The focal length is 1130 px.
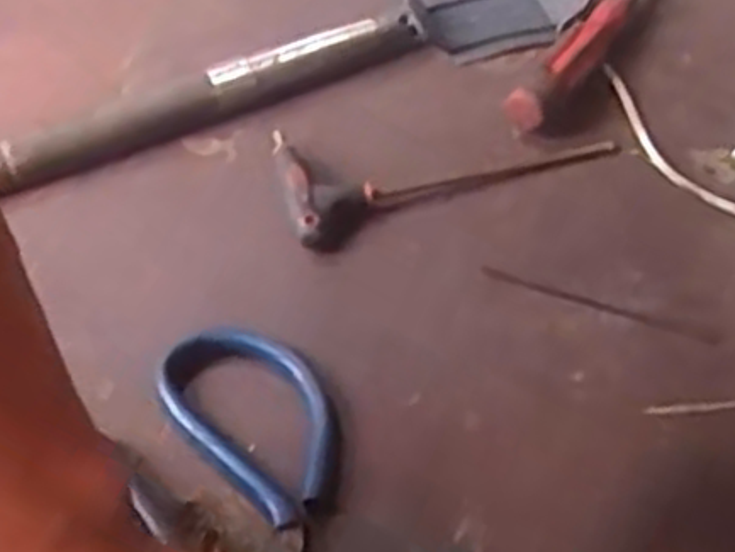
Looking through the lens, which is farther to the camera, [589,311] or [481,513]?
[589,311]

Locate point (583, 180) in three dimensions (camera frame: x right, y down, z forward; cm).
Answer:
(10.7, -4.7, 55.6)

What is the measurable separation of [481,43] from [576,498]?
0.942ft

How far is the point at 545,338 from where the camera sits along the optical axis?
0.49m

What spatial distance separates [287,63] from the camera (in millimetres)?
611

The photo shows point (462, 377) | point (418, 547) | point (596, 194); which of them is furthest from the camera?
point (596, 194)

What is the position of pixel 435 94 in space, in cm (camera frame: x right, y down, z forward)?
(3.7, -9.9, 60.8)

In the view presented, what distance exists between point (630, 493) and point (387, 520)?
0.09 meters

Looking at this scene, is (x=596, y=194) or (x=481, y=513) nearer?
(x=481, y=513)

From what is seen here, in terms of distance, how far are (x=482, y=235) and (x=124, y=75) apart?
0.24 m

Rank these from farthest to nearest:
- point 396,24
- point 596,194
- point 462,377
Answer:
point 396,24 > point 596,194 > point 462,377

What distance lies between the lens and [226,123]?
1.956ft

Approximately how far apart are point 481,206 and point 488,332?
0.07m

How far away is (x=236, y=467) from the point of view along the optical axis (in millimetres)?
450

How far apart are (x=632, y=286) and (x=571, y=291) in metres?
0.03

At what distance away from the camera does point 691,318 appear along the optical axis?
486 millimetres

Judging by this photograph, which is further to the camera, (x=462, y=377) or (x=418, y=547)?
(x=462, y=377)

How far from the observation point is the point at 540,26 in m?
0.64

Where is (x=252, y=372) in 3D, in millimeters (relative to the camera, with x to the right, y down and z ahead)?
(-49, 41, 487)

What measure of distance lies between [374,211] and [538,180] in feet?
0.28

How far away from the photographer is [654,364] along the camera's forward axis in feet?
1.55

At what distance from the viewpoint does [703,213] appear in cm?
53.2

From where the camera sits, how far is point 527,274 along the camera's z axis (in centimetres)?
51.3
